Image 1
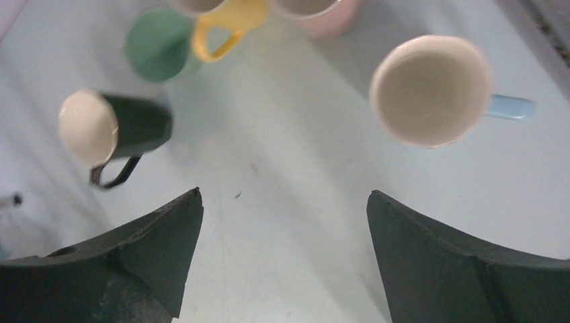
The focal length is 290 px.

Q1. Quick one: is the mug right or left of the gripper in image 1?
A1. Right

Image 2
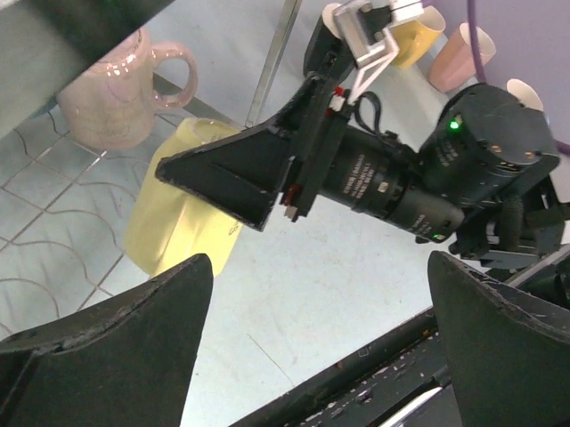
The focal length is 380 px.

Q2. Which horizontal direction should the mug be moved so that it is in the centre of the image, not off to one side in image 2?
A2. Right

